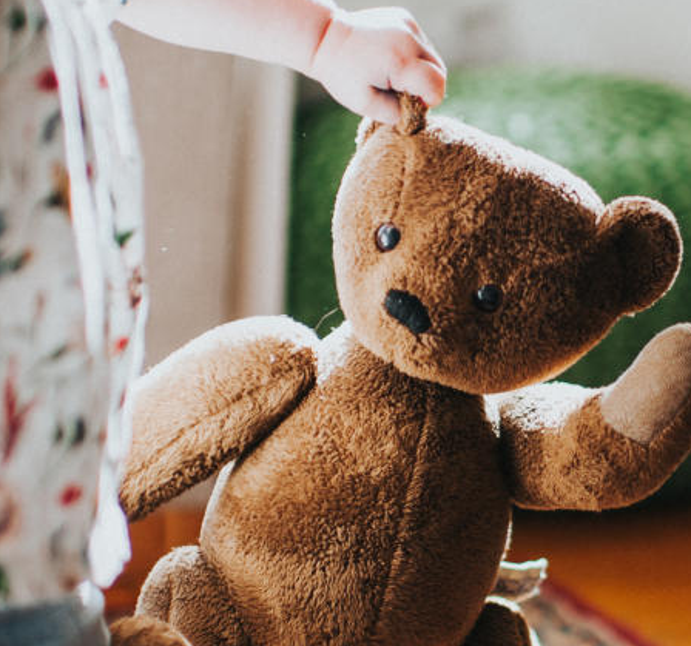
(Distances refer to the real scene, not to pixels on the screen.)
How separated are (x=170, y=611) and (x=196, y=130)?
0.44 metres

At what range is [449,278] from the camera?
75cm

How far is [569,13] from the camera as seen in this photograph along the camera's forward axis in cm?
189

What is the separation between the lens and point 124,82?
0.73m

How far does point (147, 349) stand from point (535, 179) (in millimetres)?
233

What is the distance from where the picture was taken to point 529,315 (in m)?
0.75

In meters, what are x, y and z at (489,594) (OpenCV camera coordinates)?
(0.07, 0.13, 0.81)

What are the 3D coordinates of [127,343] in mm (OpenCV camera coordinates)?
(-88, 8, 699)

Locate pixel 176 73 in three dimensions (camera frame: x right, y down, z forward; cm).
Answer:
(-10, -15, 107)

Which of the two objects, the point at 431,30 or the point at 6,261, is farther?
the point at 431,30

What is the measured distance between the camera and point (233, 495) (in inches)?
31.0

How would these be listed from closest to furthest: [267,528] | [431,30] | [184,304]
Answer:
[267,528] → [184,304] → [431,30]

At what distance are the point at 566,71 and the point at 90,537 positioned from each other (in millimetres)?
1130

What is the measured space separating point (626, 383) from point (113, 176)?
25cm

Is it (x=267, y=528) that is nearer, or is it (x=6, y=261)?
(x=6, y=261)

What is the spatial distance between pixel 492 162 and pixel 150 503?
0.22 meters

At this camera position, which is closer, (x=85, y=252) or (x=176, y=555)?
(x=85, y=252)

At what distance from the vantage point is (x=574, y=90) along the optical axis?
1.63 meters

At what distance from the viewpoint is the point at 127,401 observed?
0.72 metres

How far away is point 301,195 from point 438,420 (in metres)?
0.52

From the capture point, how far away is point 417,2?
173 centimetres

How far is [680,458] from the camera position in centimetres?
77

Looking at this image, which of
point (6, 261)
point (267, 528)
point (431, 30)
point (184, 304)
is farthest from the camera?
point (431, 30)
